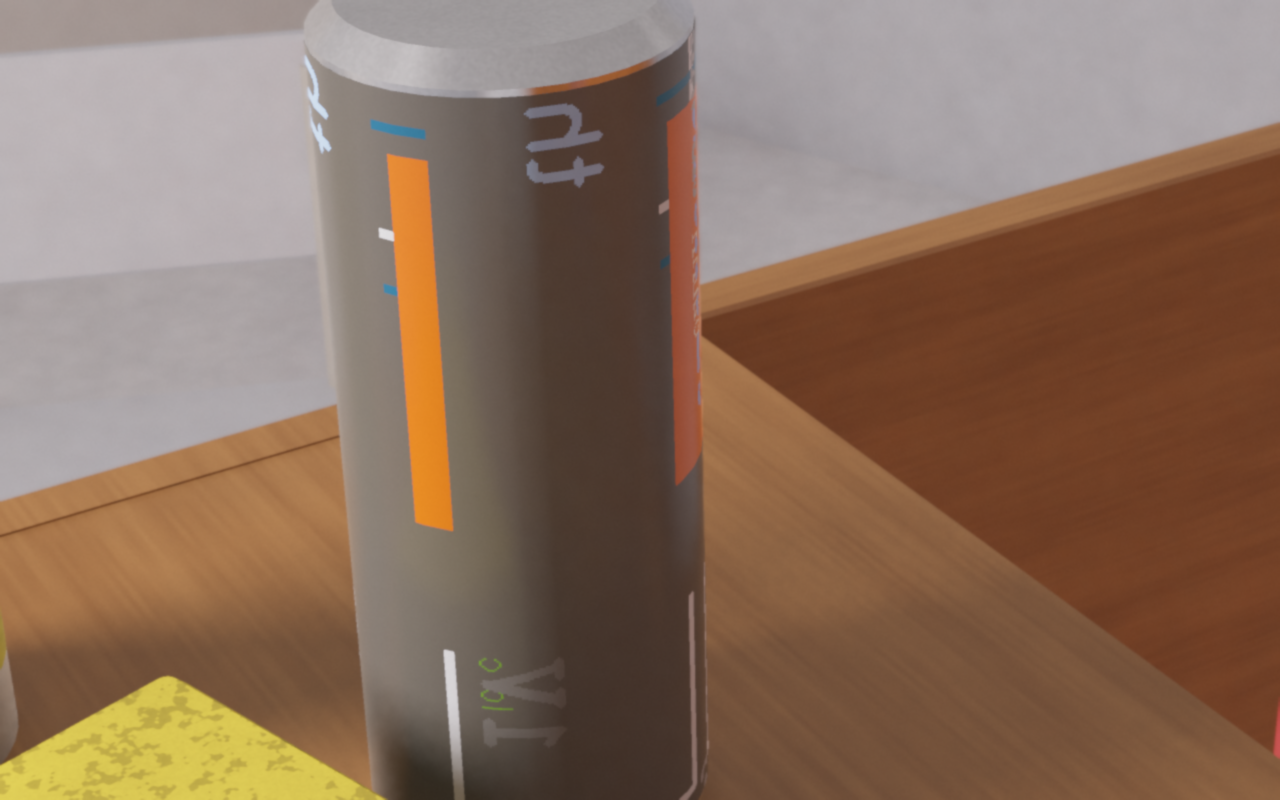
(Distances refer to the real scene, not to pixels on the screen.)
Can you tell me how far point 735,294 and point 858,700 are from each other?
0.153m

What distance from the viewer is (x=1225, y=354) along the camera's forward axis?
2.179 ft

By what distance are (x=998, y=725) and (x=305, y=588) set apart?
0.417ft

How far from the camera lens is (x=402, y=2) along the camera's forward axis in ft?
1.192

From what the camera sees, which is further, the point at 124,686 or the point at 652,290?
the point at 124,686

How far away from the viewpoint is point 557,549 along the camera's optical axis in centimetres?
37.9

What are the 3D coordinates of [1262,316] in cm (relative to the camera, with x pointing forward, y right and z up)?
(66.5, 15.2, 2.0)

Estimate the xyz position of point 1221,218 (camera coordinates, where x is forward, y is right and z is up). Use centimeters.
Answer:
(64.4, 13.8, 4.3)

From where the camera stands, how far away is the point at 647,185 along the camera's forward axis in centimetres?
36.1

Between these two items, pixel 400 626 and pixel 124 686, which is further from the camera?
pixel 124 686

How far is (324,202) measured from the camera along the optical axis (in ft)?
1.217

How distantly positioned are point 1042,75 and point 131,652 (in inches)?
150.14

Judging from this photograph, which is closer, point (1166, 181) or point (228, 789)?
point (228, 789)

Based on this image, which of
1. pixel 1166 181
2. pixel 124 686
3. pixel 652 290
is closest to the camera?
pixel 652 290

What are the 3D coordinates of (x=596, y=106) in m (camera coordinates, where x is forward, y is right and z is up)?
(0.350, -0.006, 0.038)

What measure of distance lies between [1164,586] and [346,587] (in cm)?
27.5

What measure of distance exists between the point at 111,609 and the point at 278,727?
1.98 inches

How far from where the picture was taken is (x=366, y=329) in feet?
1.218

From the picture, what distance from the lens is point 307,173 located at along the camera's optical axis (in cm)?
275.2

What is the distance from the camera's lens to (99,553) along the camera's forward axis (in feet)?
1.634

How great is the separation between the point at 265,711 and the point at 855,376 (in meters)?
0.197

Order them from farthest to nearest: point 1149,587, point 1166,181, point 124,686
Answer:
point 1149,587 > point 1166,181 > point 124,686

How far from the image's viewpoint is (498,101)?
0.346 meters
